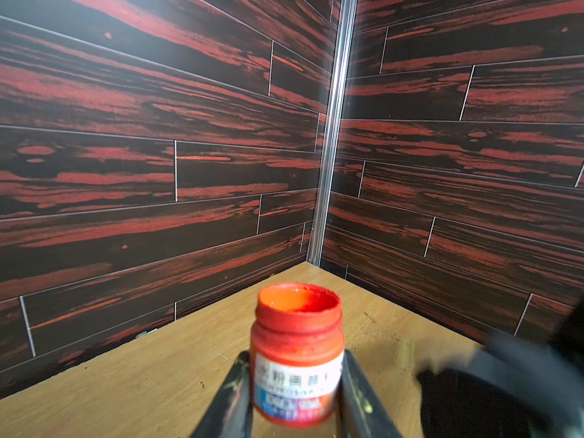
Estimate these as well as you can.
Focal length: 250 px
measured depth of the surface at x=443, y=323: 0.670 m
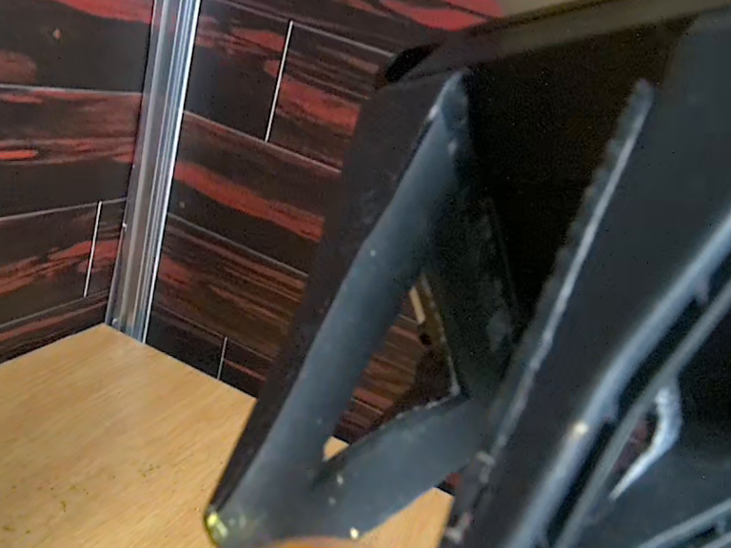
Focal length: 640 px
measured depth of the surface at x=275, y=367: 0.104 m
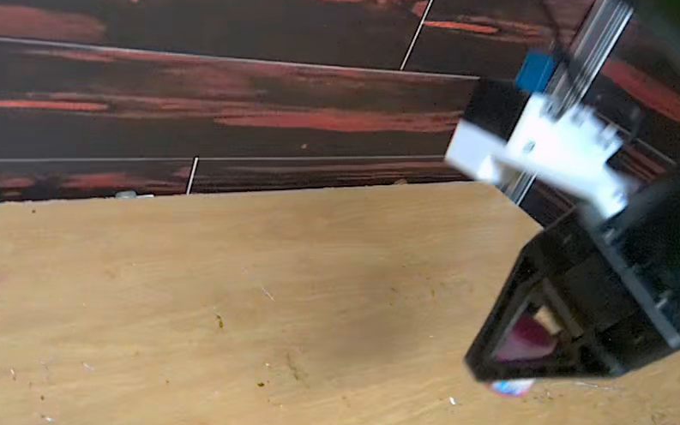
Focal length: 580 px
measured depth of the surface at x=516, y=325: 0.300 m
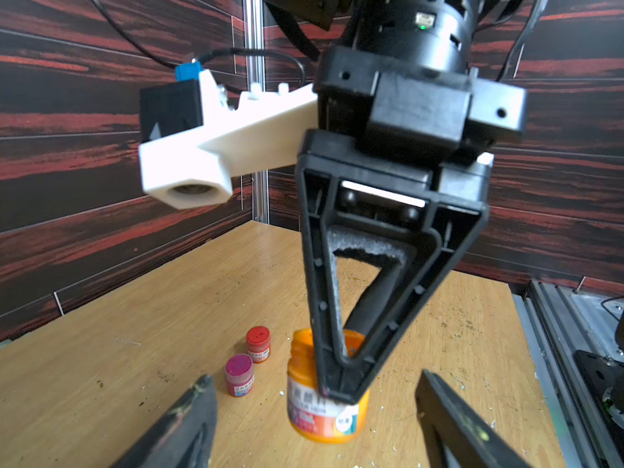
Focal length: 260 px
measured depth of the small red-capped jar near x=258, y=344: 0.349 m
